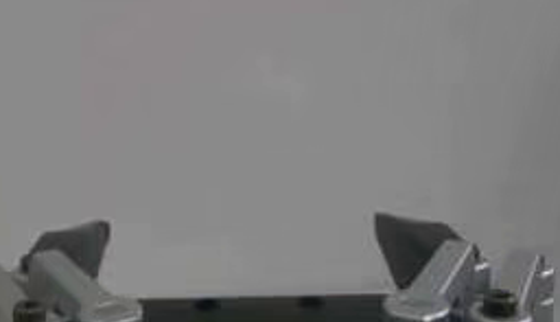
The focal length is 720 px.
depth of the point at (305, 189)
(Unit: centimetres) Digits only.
55.7

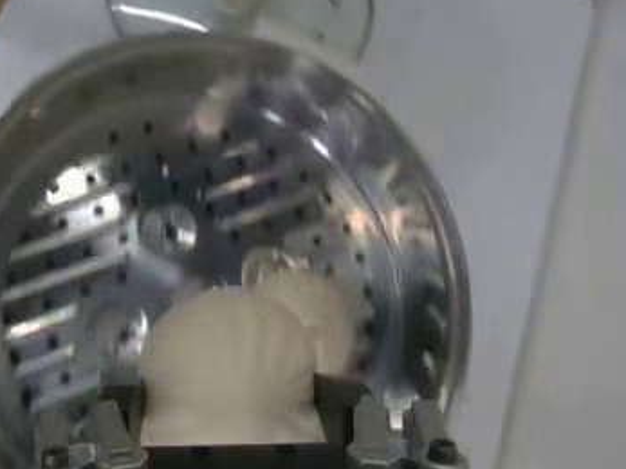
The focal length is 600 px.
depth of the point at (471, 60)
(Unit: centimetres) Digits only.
69.4

